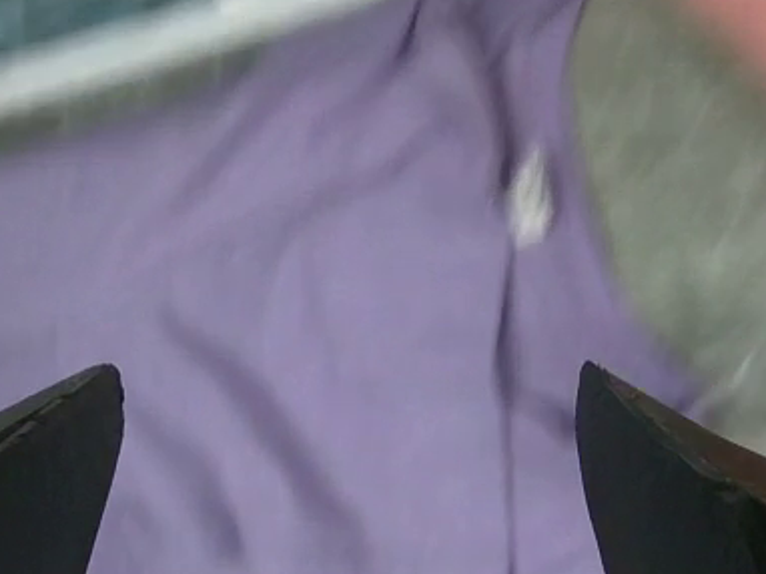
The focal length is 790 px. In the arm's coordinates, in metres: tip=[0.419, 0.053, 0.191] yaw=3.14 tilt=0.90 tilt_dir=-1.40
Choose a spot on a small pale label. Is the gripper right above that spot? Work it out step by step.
Small pale label: at (526, 201)
Where the gripper would land: (458, 335)
Offset right in the picture ≈ 0.028 m
Offset up in the picture ≈ 0.054 m
Picture right, in the arm's axes = (cos(yaw), sin(yaw)) = (cos(3.14), sin(3.14)) = (-1.000, 0.002)
Picture up, in the arm's axes = (-sin(yaw), cos(yaw)) = (-0.002, -1.000)
Move = offset right × picture right + offset up × picture up = 0.028 × (-1.000, 0.002) + 0.054 × (-0.002, -1.000) = (-0.028, -0.054) m
Target = tip + move = (0.419, 0.053) + (-0.028, -0.054) = (0.391, -0.001) m
Distance to move = √((-0.028)² + (-0.054)²) = 0.061 m
Lined up (within 0.02 m)? 0.061 ≥ 0.02, so no
